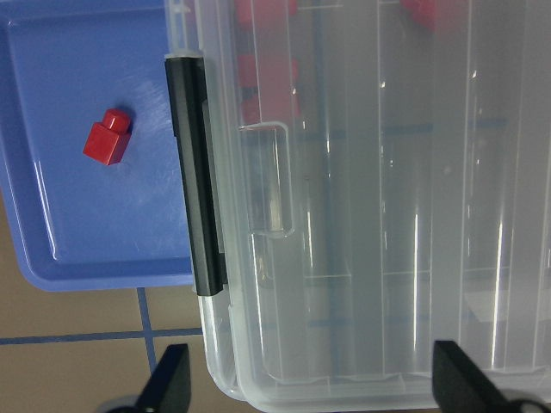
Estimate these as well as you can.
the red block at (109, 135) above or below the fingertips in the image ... Above
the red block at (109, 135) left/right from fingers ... 0.19m left
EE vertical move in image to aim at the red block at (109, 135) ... Up
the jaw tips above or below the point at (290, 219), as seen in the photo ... Below
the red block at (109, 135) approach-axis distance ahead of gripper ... 0.28m
